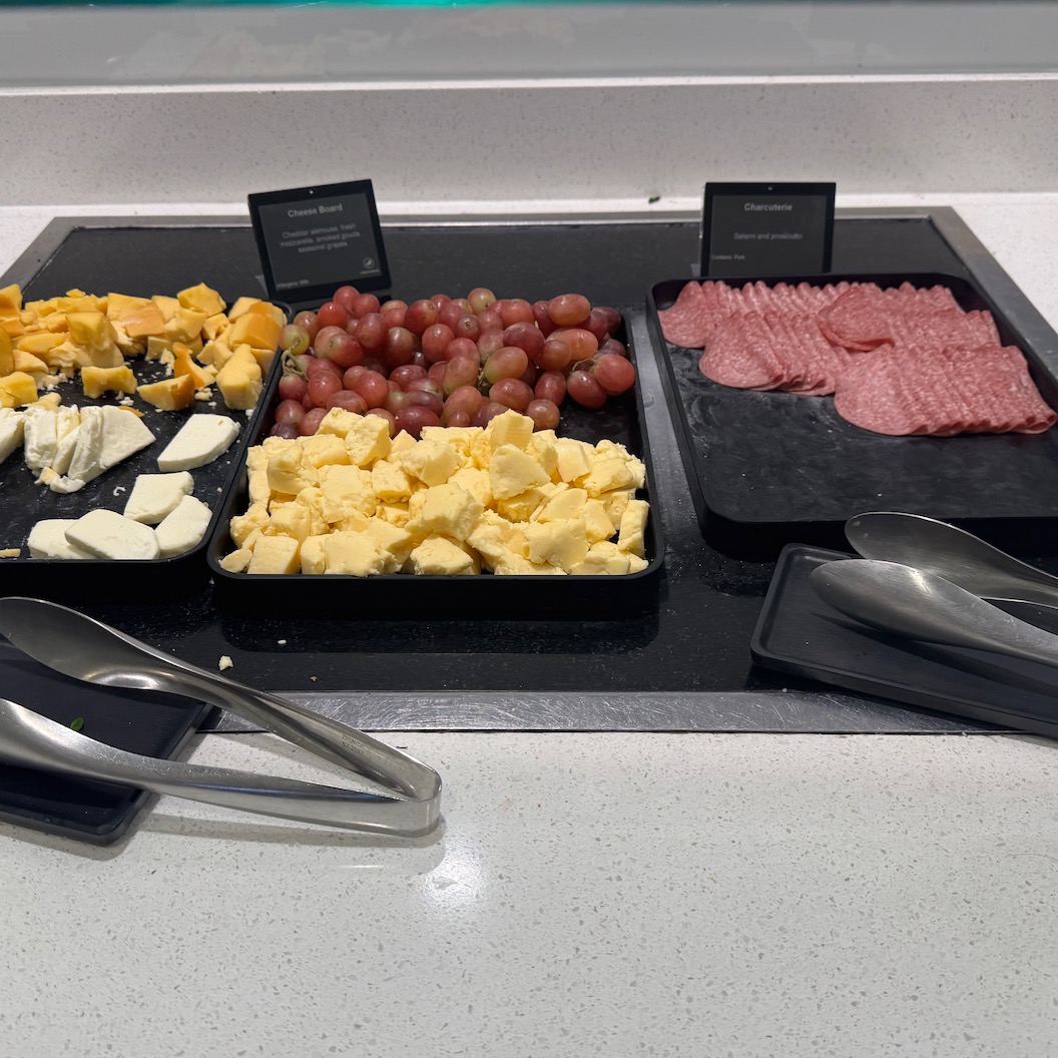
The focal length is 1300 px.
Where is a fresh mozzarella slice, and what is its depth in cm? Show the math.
Location: (112, 537)
Endpoints: (68, 528), (160, 549)
Apparent size = √((160 - 68)² + (549 - 528)²) = 94 px
Real size ≈ 4.8 cm
Distance = focal length × real size / apparent size = 1300 × 4.8 / 94 = 66.4 cm
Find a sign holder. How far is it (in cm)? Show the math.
Location: (320, 240)
Endpoints: (254, 233), (384, 248)
Apparent size = √((384 - 254)² + (248 - 233)²) = 131 px
Real size ≈ 9.5 cm
Distance = focal length × real size / apparent size = 1300 × 9.5 / 131 = 94.3 cm
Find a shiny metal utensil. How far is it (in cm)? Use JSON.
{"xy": [142, 771], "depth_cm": 53.2}
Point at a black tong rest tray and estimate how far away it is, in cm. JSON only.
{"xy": [972, 679], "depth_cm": 59.4}
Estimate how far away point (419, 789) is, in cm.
53.8
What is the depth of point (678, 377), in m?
0.84
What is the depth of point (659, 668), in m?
0.62
